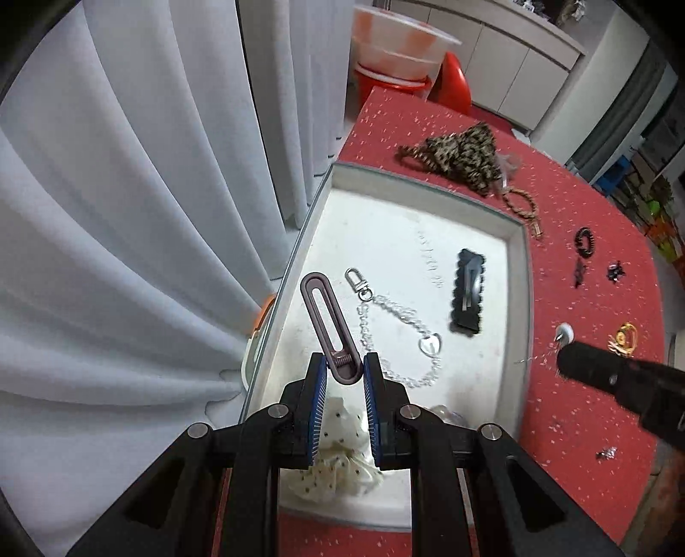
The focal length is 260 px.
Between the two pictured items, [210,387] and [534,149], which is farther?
[210,387]

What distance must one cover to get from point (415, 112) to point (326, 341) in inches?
15.19

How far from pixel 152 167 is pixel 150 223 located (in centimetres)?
6.7

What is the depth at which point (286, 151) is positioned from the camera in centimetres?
53.7

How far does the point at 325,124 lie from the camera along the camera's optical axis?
744 millimetres

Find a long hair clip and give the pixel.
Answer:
(328, 326)

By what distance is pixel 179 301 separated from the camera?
13.76 inches

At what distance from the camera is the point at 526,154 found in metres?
0.330

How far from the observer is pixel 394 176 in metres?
0.231

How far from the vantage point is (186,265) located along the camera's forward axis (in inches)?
12.31

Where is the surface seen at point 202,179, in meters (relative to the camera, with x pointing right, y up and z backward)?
(-0.179, 0.145, -0.281)

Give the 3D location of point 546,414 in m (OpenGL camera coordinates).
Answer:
(0.213, -0.128, -0.196)

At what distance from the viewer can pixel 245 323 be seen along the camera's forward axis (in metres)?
0.583

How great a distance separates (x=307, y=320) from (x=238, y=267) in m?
0.325

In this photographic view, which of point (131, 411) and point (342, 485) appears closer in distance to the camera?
point (342, 485)

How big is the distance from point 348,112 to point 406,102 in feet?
3.025

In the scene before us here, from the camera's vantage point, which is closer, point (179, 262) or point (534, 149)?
point (179, 262)

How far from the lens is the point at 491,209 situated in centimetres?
22.8
